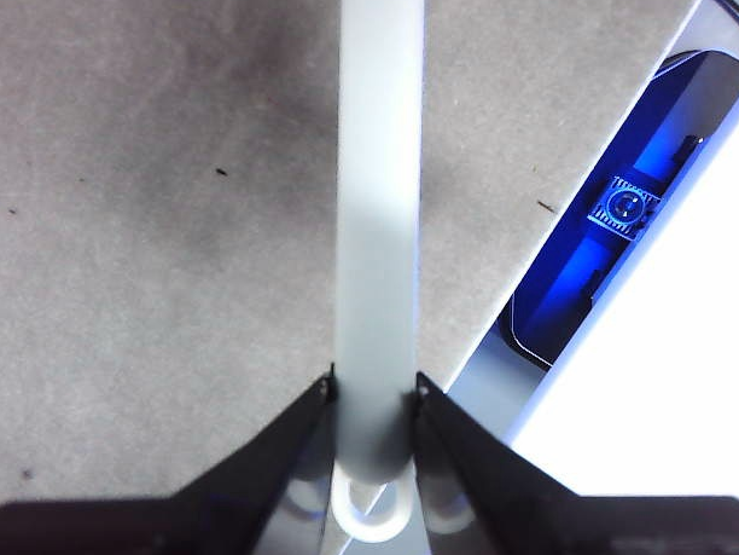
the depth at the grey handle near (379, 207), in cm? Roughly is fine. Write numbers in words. eleven centimetres
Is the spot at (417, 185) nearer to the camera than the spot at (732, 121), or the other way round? the spot at (417, 185)
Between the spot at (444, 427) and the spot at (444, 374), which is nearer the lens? the spot at (444, 427)
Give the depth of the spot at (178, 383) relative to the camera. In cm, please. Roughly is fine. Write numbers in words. thirty centimetres
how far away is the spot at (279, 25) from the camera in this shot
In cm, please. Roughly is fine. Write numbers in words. twenty-six centimetres
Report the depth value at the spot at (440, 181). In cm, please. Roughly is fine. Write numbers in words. twenty-six centimetres
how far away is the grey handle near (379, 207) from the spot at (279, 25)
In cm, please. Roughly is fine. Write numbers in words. nineteen centimetres
